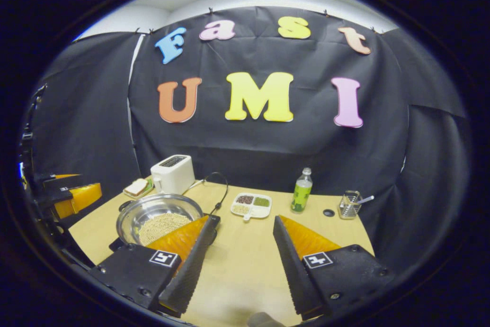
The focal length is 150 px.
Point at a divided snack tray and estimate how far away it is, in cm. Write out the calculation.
Location: (252, 205)
Edge pixels: (231, 204), (270, 210)
Size in the image = sqrt((270 - 231)^2 + (210 - 204)^2) = 39 px
Actual size: about 15.3 cm
Distance = focal length * actual size / size in the image = 150 * 15.3 / 39 = 58.8 cm
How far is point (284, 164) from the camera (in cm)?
77.5
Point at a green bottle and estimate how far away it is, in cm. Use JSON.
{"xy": [304, 181], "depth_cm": 49.8}
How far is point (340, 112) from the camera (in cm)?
62.0
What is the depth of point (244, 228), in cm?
47.0
